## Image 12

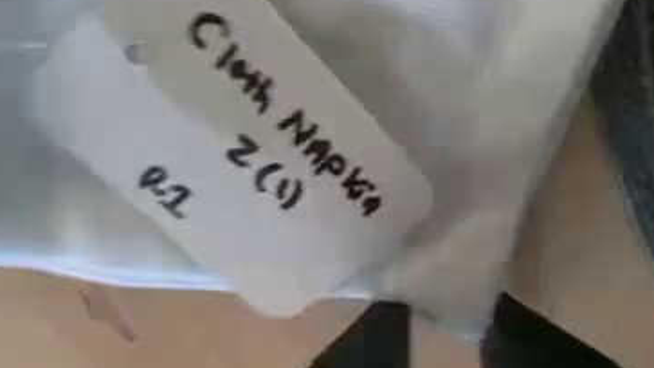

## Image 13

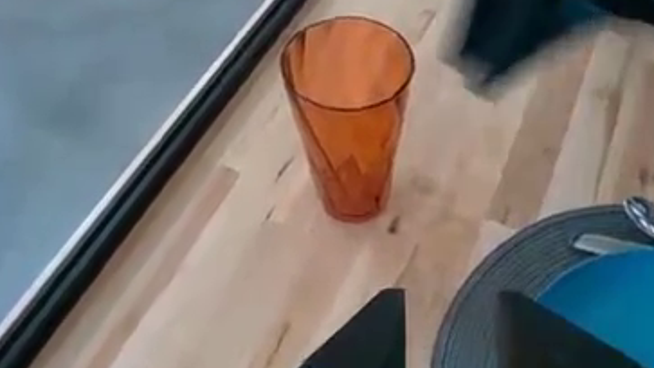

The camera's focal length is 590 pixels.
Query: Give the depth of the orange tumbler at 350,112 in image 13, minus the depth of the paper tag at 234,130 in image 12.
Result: 30.1 cm
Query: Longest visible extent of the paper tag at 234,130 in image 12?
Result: 5.8 cm
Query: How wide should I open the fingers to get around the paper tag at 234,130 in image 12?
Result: 3.7 cm
